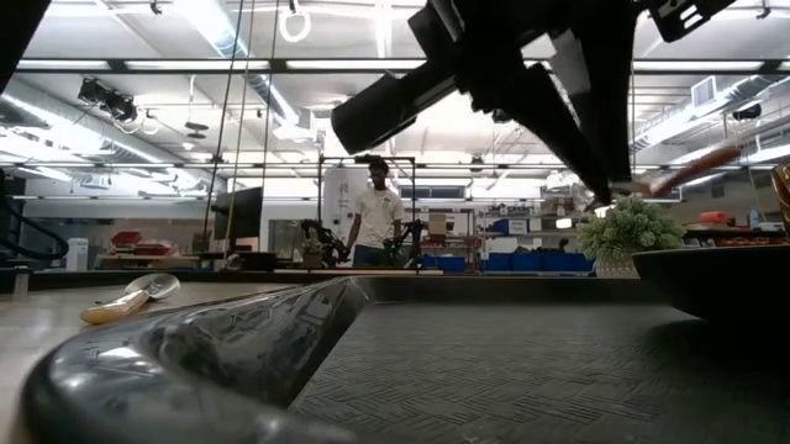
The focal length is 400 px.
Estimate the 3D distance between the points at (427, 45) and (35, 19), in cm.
33.4
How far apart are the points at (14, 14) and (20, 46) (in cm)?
2.7
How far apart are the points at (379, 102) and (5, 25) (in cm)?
35.8
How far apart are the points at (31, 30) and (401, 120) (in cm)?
36.5
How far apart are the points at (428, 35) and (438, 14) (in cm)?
2.7
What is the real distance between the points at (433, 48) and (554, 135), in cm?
9.6
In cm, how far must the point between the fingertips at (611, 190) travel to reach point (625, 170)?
1.3
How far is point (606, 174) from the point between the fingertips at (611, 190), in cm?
1.4
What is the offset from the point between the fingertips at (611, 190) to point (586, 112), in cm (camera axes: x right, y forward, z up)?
-1.6, -1.1, 3.3
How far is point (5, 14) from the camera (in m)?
0.314
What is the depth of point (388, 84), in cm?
16.0
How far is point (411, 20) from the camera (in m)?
0.234
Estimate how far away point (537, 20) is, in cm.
17.0
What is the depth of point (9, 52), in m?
0.333
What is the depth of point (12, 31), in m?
0.325
